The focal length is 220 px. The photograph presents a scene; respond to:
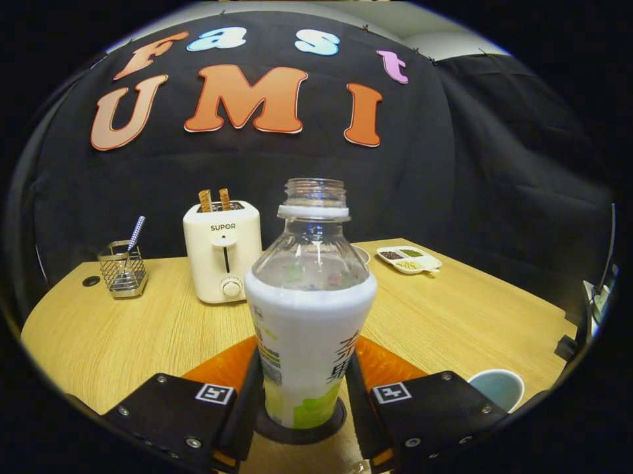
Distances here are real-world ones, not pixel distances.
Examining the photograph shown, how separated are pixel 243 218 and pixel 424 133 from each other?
0.892 m

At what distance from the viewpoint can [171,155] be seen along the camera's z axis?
443 mm

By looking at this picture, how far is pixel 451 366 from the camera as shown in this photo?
17.6 centimetres

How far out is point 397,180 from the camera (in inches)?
29.61

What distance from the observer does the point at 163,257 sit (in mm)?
504

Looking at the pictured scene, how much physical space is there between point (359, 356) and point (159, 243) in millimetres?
610

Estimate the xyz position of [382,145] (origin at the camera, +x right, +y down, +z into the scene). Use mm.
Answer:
(240, -377, 687)

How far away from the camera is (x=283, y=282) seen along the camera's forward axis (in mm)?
81

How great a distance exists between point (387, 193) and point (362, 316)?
737mm

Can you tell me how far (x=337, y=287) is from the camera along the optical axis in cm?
8.1

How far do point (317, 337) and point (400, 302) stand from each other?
1.017ft

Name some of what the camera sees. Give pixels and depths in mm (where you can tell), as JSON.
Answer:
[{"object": "worktop", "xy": [458, 316], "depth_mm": 283}, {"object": "dark coaster", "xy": [302, 436]}]

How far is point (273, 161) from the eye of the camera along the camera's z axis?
56.2 centimetres

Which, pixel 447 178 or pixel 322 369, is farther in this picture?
pixel 447 178

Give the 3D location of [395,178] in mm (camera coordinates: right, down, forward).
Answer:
(295, -251, 745)

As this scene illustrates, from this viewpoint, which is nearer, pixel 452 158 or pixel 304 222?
pixel 304 222

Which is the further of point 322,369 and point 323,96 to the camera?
point 323,96

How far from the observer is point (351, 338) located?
3.49 inches
